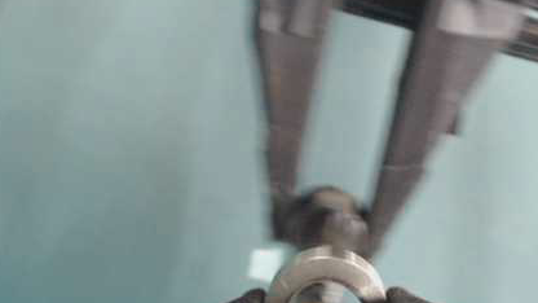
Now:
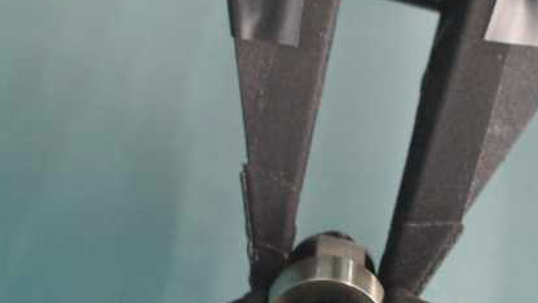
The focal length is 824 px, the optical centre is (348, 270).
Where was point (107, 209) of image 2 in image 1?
[129, 202]
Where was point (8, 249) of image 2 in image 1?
[46, 231]
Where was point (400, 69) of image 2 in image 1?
[374, 97]
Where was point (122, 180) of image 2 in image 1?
[140, 180]
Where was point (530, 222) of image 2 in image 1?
[486, 220]
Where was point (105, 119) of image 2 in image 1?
[125, 131]
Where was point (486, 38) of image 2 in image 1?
[440, 29]
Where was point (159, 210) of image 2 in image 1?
[173, 204]
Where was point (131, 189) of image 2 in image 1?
[148, 187]
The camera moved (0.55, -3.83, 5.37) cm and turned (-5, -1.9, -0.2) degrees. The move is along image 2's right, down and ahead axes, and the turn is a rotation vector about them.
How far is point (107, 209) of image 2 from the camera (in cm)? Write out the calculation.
Match in image 1: (129, 202)
Lens distortion: small
With the camera's turn undone = (129, 202) rotated by (5, 1.9, 0.2) degrees = (156, 129)
Disparity in y = 129 − 209 = -80 px
Pixels from centre = 129 − 270 = -141 px
Depth = (focal length × move down − pixels from centre × move ahead) ÷ disparity = (824 × (-3.83) − (-141) × 5.37) ÷ (-80) = (-3155.92 − (-757.17)) ÷ (-80) = -2398.75 ÷ (-80) = 30.0 cm
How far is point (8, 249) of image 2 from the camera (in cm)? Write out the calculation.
Match in image 1: (46, 231)
Lens distortion: small
With the camera's turn undone = (46, 231) rotated by (5, 1.9, 0.2) degrees = (75, 158)
Disparity in y = 158 − 249 = -91 px
Pixels from centre = 158 − 270 = -112 px
Depth = (focal length × move down − pixels from centre × move ahead) ÷ disparity = (824 × (-3.83) − (-112) × 5.37) ÷ (-91) = (-3155.92 − (-601.44)) ÷ (-91) = -2554.48 ÷ (-91) = 28.1 cm
